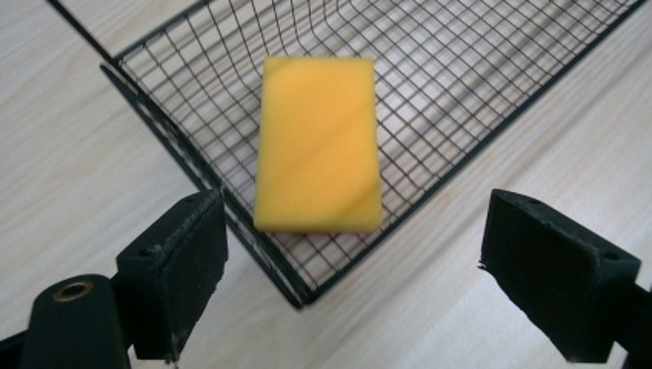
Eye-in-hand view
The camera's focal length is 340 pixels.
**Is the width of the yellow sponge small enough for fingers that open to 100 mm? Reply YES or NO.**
YES

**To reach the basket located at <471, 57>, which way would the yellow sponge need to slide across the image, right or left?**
right

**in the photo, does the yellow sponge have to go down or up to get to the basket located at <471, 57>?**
up

